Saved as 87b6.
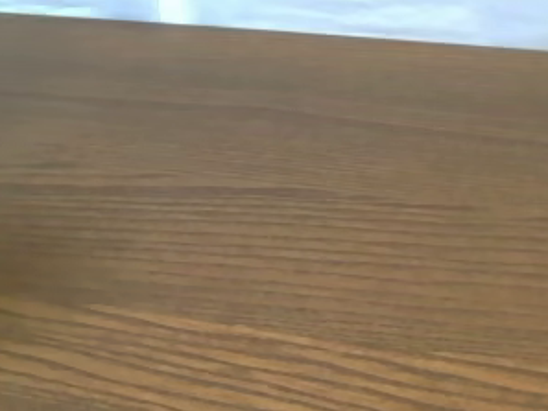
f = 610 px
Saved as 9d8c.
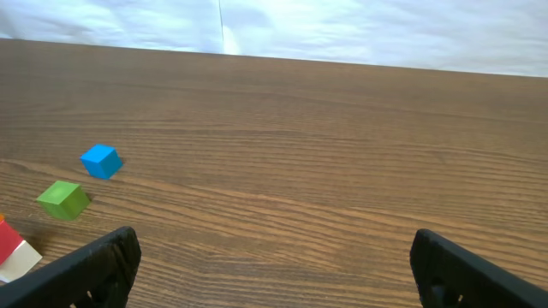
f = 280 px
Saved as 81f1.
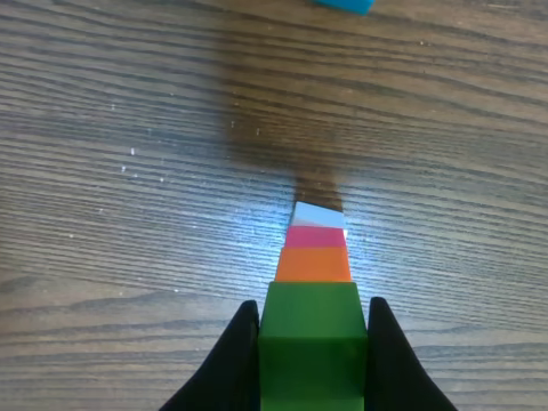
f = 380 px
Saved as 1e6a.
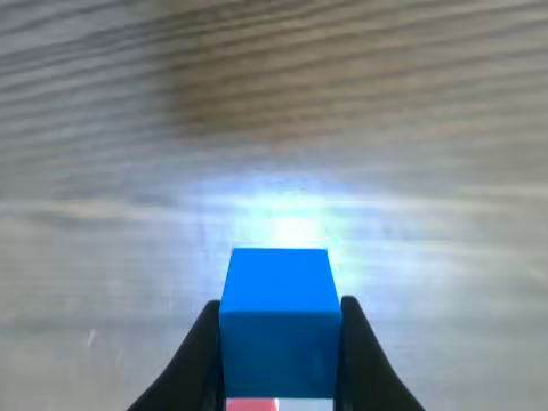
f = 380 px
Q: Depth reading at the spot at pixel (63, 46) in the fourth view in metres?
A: It's 0.178 metres away.
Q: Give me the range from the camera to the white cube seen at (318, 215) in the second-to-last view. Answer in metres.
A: It's 0.187 metres away.
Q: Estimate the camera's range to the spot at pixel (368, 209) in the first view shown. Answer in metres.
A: Depth: 0.372 metres.
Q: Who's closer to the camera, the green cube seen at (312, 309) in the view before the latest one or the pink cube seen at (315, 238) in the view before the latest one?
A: The green cube, it seems.
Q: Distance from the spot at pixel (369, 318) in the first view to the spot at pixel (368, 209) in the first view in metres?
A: approx 0.090 metres
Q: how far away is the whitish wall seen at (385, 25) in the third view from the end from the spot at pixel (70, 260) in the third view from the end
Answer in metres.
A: Close to 0.568 metres.
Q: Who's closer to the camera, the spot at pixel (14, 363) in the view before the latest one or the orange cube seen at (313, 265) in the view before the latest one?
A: The orange cube seen at (313, 265) in the view before the latest one is nearer the lens.
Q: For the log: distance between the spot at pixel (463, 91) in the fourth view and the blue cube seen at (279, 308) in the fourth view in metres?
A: ~0.157 metres
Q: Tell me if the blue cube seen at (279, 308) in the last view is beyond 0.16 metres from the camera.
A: No
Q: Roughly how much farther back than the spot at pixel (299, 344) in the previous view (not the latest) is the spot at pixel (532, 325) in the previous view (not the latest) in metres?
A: Just about 0.122 metres.
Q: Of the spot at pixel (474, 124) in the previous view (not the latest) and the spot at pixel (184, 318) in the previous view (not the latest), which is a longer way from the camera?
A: The spot at pixel (184, 318) in the previous view (not the latest) sits farther back.
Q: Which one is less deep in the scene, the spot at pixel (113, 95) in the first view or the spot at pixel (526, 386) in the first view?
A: It's the spot at pixel (526, 386) in the first view.
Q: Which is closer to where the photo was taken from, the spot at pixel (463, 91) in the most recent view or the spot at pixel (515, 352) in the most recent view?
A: The spot at pixel (463, 91) in the most recent view is closer.
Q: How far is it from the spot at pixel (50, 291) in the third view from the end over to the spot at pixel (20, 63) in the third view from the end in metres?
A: My estimate is 0.717 metres.
